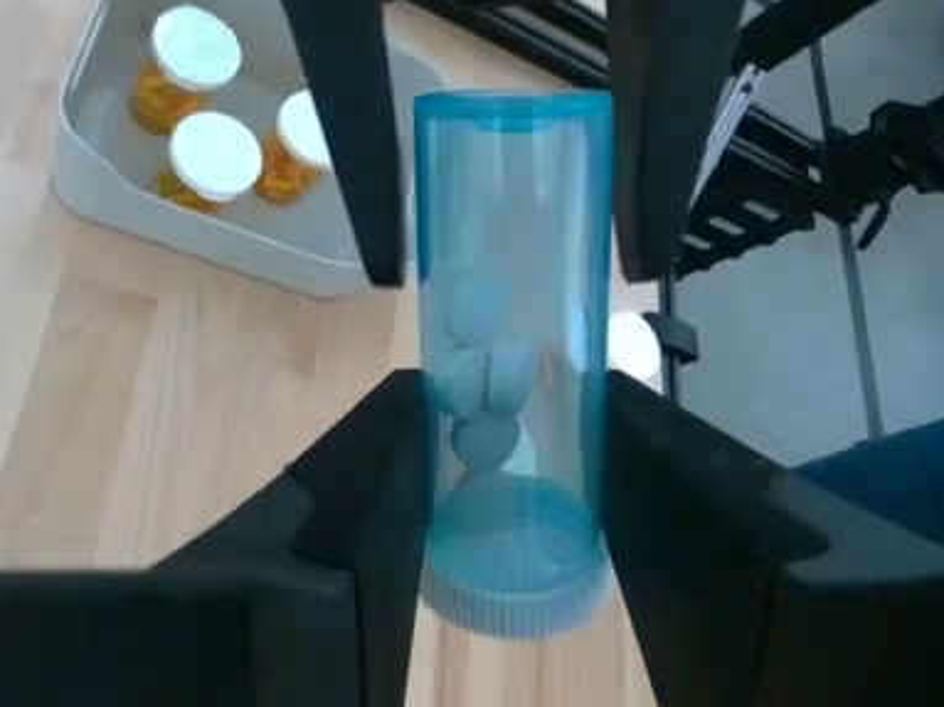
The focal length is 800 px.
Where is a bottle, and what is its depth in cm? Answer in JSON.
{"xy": [191, 67], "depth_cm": 39.8}
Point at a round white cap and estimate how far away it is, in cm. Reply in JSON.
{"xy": [218, 161], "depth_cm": 39.0}
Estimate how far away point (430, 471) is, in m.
0.096
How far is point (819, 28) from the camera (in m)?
0.587
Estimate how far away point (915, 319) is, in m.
2.327
